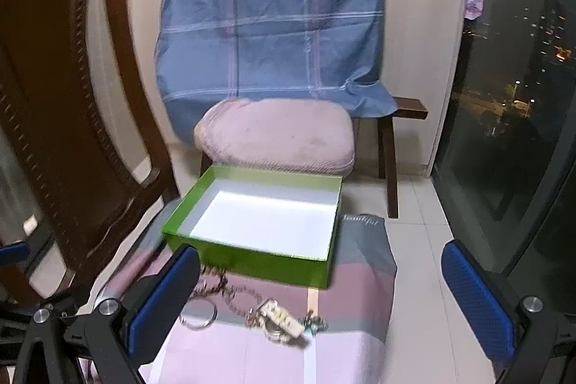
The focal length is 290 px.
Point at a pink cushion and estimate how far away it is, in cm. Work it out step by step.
Position in the image: (293, 135)
Edges: (196, 127), (353, 139)
Span in pixels = √((353 - 196)² + (139 - 127)²) = 157 px
True span ≈ 39.0 cm
Depth = focal length × true span / span in pixels = 290 × 39.0 / 157 = 72.0 cm
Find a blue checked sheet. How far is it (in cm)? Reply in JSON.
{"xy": [273, 8], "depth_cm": 101.0}
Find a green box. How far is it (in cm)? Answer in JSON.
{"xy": [262, 224], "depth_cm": 52.0}
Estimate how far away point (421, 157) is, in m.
1.362
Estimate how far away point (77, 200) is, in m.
0.298
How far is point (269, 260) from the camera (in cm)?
38.1
